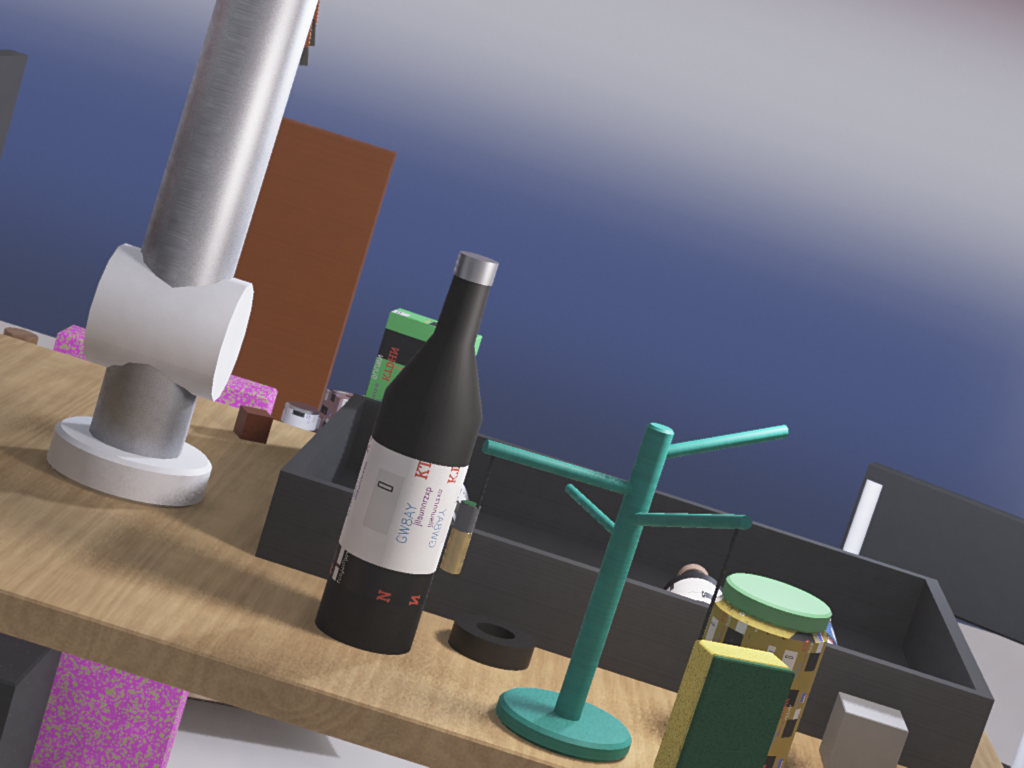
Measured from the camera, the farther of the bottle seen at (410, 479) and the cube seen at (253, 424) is the cube.
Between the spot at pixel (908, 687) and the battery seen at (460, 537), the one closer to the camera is the battery seen at (460, 537).
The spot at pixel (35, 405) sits 6.6ft from the camera.
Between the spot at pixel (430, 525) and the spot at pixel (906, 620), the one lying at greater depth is the spot at pixel (906, 620).
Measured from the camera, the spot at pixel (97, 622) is 4.9ft away.
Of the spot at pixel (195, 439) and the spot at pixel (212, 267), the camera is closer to the spot at pixel (212, 267).
